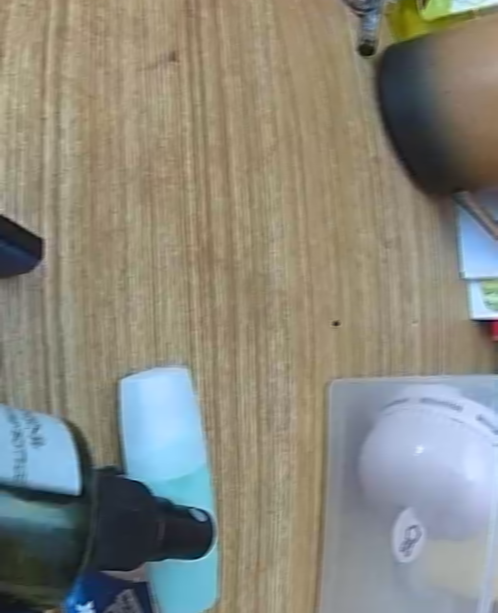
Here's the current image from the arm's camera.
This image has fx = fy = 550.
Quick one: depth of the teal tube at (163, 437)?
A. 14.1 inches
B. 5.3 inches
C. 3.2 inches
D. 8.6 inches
B

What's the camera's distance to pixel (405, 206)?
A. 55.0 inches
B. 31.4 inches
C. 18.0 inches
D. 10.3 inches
D

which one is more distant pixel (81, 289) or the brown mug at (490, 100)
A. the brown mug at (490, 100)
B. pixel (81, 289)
A

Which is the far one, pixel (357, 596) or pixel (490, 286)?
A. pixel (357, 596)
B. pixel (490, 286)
B

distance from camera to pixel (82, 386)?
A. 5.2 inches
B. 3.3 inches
A

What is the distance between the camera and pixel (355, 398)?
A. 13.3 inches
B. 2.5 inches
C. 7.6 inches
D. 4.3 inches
C

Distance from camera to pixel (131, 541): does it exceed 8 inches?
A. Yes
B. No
B

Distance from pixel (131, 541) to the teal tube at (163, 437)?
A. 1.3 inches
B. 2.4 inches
A

